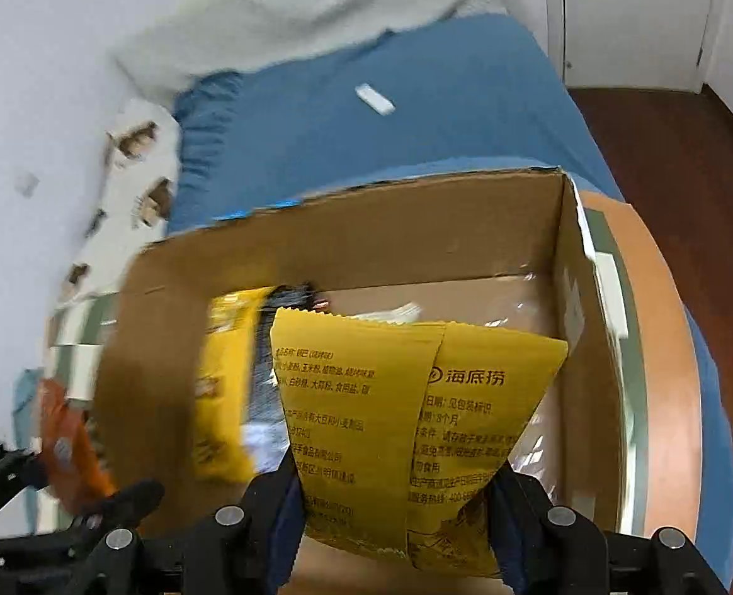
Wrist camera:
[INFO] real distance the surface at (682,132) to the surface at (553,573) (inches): 73.9
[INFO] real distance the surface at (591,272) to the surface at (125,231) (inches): 48.3
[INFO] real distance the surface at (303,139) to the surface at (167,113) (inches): 25.7
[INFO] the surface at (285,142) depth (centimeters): 102.6
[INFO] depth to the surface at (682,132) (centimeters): 115.1
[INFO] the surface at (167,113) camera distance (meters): 1.199
